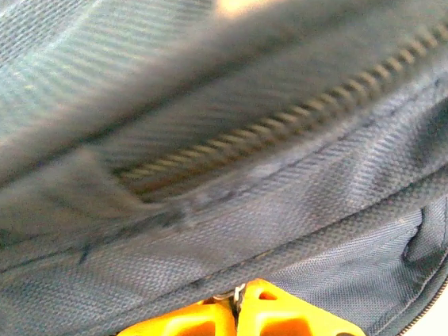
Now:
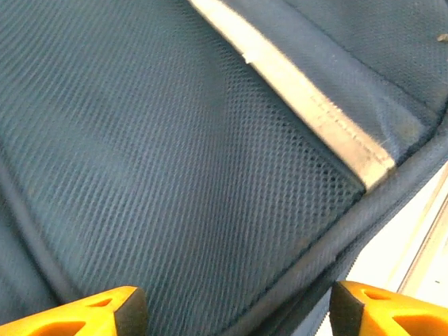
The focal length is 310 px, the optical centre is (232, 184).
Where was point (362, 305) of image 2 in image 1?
on the gripper
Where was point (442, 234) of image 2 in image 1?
out of view
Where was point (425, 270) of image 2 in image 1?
out of view
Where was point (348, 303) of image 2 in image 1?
on the gripper
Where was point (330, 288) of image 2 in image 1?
on the gripper
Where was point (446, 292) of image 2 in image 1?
out of view
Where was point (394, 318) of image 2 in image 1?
on the gripper
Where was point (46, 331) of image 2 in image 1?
on the gripper
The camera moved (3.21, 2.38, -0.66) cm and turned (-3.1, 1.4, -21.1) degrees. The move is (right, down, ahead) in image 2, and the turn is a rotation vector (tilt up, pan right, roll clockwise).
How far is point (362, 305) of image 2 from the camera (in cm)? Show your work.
In image 1: it moves with the camera, so can't triangulate
Estimated depth ≈ 7.3 cm
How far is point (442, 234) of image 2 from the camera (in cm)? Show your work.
In image 1: out of view, so can't triangulate
Estimated depth ≈ 28.9 cm
